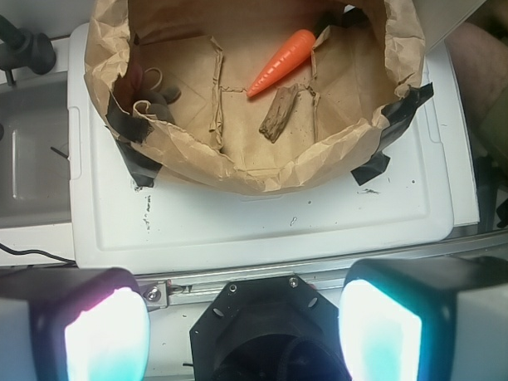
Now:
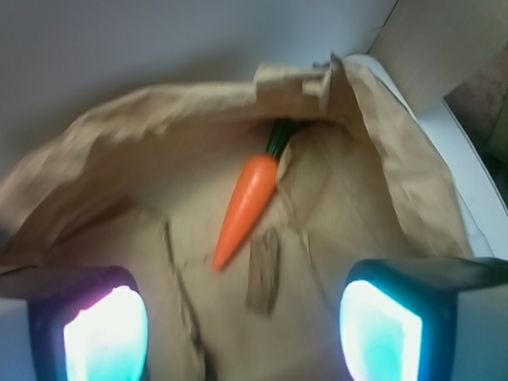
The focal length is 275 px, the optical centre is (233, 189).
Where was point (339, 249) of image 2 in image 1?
[337, 115]
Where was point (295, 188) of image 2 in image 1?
[321, 63]
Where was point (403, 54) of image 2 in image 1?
[427, 3]
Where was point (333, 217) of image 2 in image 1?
[340, 94]
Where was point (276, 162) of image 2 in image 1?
[316, 37]
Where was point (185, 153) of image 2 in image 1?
[254, 13]
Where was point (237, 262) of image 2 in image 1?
[264, 100]
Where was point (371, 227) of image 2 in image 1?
[364, 109]
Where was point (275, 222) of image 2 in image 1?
[299, 83]
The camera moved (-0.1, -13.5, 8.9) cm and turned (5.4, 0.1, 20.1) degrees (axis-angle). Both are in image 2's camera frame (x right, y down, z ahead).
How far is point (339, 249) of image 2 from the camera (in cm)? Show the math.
Same point in image 1: (337, 115)
Lens distortion: small
Corrected for the turn = (337, 115) rotated by (-5.4, -0.1, -20.1) degrees = (307, 112)
Parallax in y = 112 - 249 = -137 px
Pixels from centre = 112 - 189 = -77 px
Depth = (focal length · move down - pixels from centre · move ahead) / parallax = (275 · (-13.5) - (-77) · 8.9) / (-137) = (-3712.5 - (-685.3)) / (-137) = -3027.2 / (-137) = 22.1 cm
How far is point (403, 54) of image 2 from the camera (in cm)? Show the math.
Same point in image 1: (427, 3)
Lens distortion: too large to triangulate
Depth ≈ 20.8 cm
